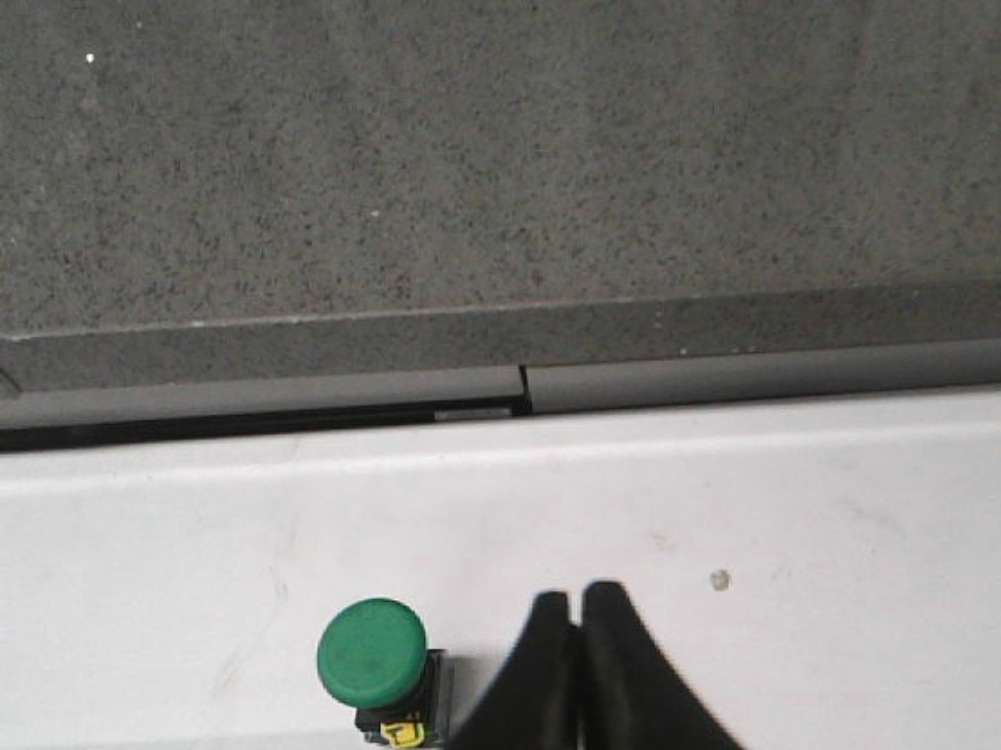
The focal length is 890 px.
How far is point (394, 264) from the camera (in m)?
0.385
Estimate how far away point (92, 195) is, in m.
0.424
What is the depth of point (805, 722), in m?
0.363
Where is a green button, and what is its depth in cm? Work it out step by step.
Location: (370, 653)
Edges: (372, 599), (372, 707)
Size in pixels = 707 - 599 = 108 px
Actual size ≈ 3.7 cm
Distance = focal length · actual size / size in pixels = 890 · 3.7 / 108 = 30.5 cm
